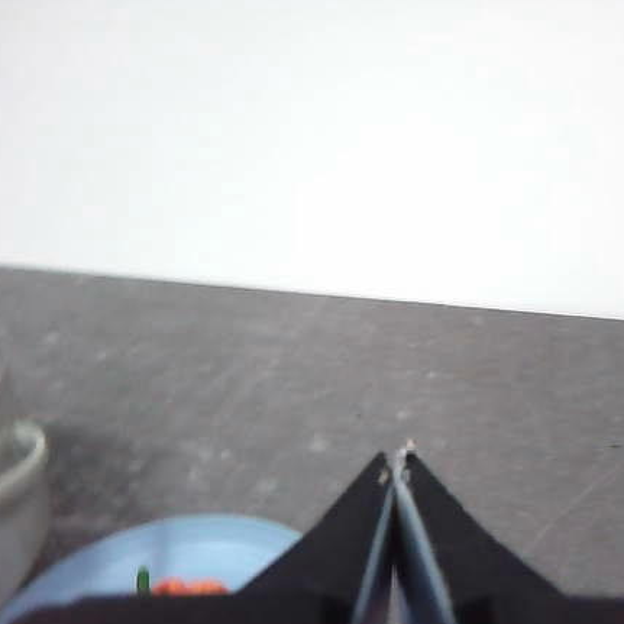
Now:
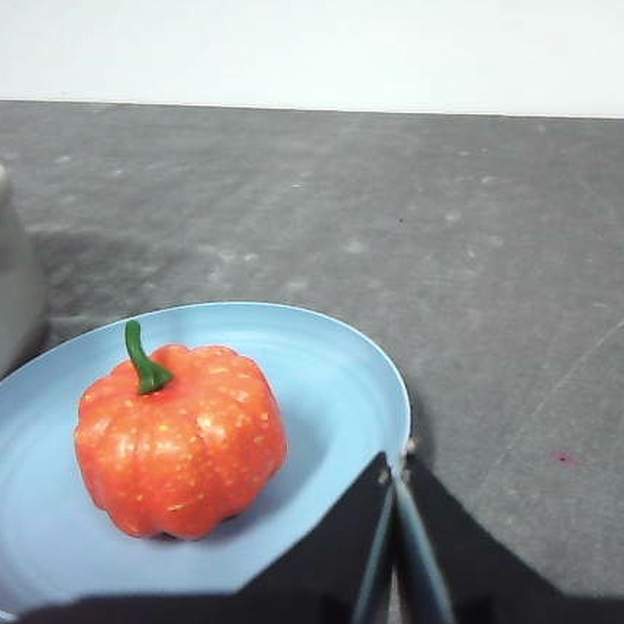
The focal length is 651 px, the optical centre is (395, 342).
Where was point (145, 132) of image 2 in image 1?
[127, 310]
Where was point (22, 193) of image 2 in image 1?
[13, 375]
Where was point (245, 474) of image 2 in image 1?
out of view
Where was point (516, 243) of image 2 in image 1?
[456, 446]
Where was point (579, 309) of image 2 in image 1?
[507, 517]
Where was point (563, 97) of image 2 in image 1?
[498, 293]
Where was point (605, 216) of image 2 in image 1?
[531, 419]
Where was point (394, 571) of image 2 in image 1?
on the gripper
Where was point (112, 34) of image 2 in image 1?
[101, 218]
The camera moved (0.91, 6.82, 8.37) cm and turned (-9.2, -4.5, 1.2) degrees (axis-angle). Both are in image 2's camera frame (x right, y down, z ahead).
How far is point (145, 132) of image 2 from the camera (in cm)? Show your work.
Match in image 1: (127, 310)
Lens distortion: small
Corrected for the turn = (127, 310) rotated by (9.2, 4.5, -1.2) degrees = (179, 211)
Parallax in y = 211 - 132 = 79 px
Pixels from centre = 211 - 342 = -131 px
Depth = (focal length * move down - pixels from centre * move ahead) / parallax = (651 * 6.82 - (-131) * 8.37) / 79 = (4439.82 - (-1096.47)) / 79 = 5536.29 / 79 = 70.1 cm
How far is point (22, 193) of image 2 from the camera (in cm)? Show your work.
Match in image 1: (13, 375)
Lens distortion: small
Corrected for the turn = (13, 375) rotated by (9.2, 4.5, -1.2) degrees = (77, 278)
Parallax in y = 278 - 193 = 85 px
Pixels from centre = 278 - 342 = -64 px
Depth = (focal length * move down - pixels from centre * move ahead) / parallax = (651 * 6.82 - (-64) * 8.37) / 85 = (4439.82 - (-535.68)) / 85 = 4975.5 / 85 = 58.5 cm
